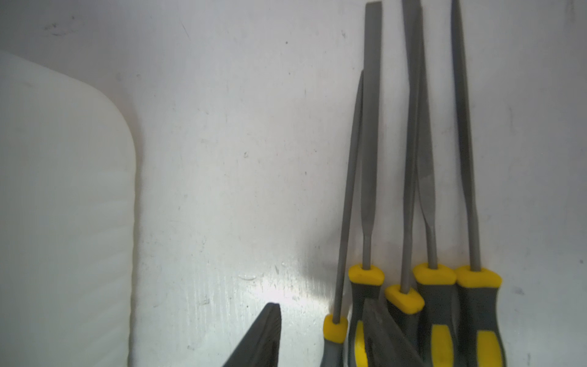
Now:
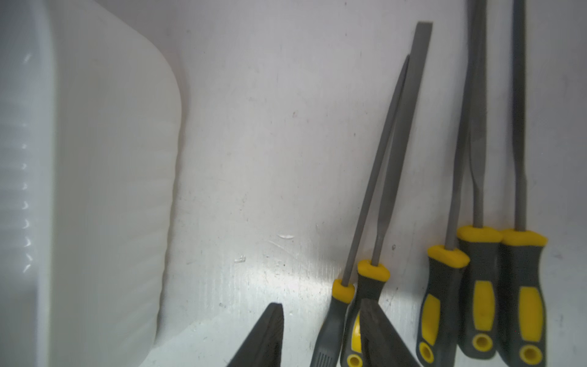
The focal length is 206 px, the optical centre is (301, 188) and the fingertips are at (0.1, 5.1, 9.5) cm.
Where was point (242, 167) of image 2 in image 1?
[199, 209]
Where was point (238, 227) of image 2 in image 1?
[200, 269]
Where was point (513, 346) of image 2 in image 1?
out of view
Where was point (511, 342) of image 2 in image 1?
out of view
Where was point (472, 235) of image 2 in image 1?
[425, 277]
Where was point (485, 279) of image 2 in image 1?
[442, 323]
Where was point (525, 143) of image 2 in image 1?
[474, 179]
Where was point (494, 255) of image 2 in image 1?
[450, 297]
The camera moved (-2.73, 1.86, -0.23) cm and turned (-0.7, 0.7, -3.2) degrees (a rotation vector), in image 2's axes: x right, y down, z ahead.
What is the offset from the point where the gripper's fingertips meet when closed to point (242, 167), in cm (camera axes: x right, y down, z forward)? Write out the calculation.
Same point in image 1: (199, 209)
Lens distortion: small
With the camera's turn undone = (199, 209) rotated by (0.7, -0.7, 3.2) degrees = (195, 201)
Parallax in x = 195 - 242 = -47 px
Pixels from centre = 195 - 301 = -106 px
Depth = (focal length * move right - pixels from centre * move ahead) / parallax = (206 * (-2.73) - (-106) * (-0.23)) / (-47) = (-562.38 - 24.38) / (-47) = -586.76 / (-47) = 12.5 cm
Right of the camera = (x - centre x) * depth / focal length = (242 - 301) * 12.5 / 206 = -3.6 cm
Down from the camera = (y - centre y) * depth / focal length = (167 - 188) * 12.5 / 206 = -1.3 cm
From the fingertips = (right, down, depth) - fingertips = (-3.6, -1.3, 12.5) - (0.1, 5.1, 9.5) = (-3.7, -6.4, 3.0) cm
Would closing now pinch that exact spot? no
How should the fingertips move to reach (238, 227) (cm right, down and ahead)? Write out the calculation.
Same point in image 1: (200, 269)
Lens distortion: small
With the camera's turn undone = (200, 269) rotated by (0.7, -0.7, 3.2) degrees = (193, 261)
Parallax in x = 193 - 238 = -45 px
Pixels from centre = 193 - 301 = -108 px
Depth = (focal length * move right - pixels from centre * move ahead) / parallax = (206 * (-2.73) - (-108) * (-0.23)) / (-45) = (-562.38 - 24.84) / (-45) = -587.22 / (-45) = 13.0 cm
Right of the camera ≈ -4.0 cm
Down from the camera ≈ 2.3 cm
From the fingertips = (right, down, depth) - fingertips = (-4.0, 2.3, 13.0) - (0.1, 5.1, 9.5) = (-4.1, -2.8, 3.5) cm
Would closing now pinch that exact spot? no
